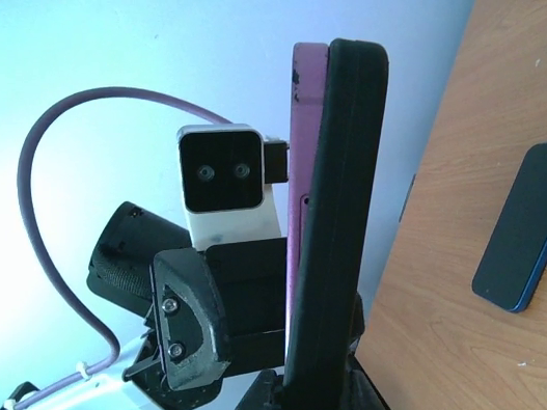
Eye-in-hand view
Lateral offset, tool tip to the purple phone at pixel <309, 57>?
0.1 cm to the left.
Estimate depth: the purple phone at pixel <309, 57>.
8.1 cm.
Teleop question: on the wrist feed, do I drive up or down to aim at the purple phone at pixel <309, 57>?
Up.
